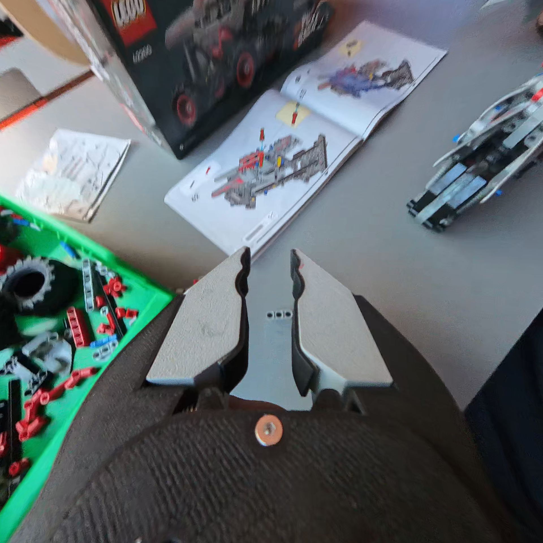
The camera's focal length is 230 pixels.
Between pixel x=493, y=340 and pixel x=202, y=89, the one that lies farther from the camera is pixel x=202, y=89.
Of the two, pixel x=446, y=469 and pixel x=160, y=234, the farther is pixel x=160, y=234.
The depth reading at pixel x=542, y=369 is 22.8cm.
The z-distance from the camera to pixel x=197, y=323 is 8.1cm.
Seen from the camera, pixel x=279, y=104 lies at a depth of 26.4cm.
